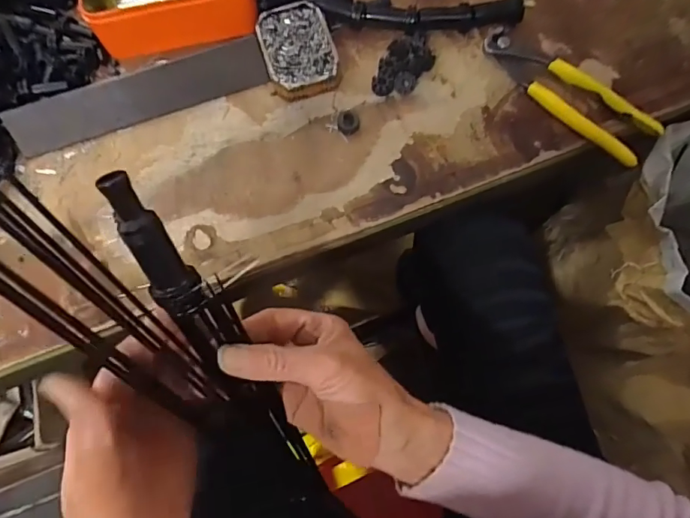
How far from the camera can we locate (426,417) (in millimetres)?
285

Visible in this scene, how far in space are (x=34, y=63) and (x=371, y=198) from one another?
1.042 ft

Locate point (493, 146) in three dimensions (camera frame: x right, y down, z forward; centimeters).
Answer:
(12.6, -9.5, 39.7)

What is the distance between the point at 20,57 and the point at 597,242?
56.9 centimetres

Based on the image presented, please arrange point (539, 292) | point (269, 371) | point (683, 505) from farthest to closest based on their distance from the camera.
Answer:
point (539, 292) → point (683, 505) → point (269, 371)

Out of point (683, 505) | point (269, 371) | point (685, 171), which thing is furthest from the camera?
point (685, 171)

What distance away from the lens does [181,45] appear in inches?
17.36

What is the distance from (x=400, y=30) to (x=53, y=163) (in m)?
0.33

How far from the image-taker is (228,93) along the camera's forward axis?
43.2 centimetres

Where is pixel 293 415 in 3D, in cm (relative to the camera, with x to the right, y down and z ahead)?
(-3.4, 10.2, 30.8)

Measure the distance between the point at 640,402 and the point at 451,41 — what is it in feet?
1.36

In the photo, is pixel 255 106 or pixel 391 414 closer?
pixel 391 414

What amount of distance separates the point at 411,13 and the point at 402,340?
0.67 m

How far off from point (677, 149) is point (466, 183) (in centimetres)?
21.9

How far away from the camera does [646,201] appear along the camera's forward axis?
16.82 inches

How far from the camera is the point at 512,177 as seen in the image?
0.39m

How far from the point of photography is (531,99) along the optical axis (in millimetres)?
408

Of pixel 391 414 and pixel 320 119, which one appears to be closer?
pixel 391 414

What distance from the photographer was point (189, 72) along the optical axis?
1.388 ft

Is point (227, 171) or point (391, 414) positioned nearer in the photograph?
point (391, 414)

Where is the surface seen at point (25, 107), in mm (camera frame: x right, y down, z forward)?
(-263, -125, 405)

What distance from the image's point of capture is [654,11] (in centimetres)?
42.5

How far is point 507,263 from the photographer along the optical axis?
0.42 m
